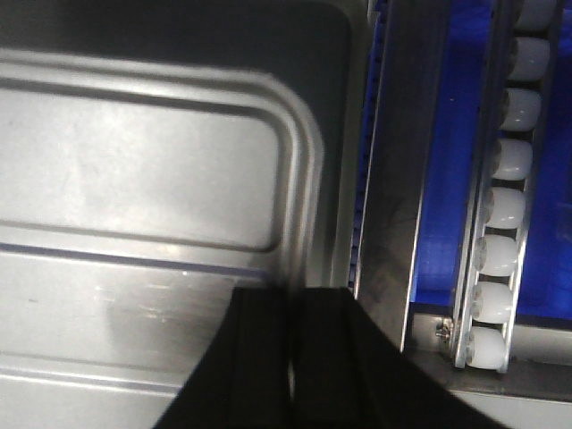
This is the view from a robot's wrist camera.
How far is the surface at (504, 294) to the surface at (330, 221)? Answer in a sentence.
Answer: The surface at (504, 294) and the surface at (330, 221) sit about 127 mm from each other.
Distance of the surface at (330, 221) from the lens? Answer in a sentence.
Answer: Measured from the camera, the surface at (330, 221) is 284 mm away.
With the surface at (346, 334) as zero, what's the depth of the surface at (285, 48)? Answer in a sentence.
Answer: The additional distance from the camera to the surface at (285, 48), beyond the surface at (346, 334), is 210 mm.
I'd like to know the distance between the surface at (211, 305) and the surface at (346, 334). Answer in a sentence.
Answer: Between the surface at (211, 305) and the surface at (346, 334), the distance is 47 mm.
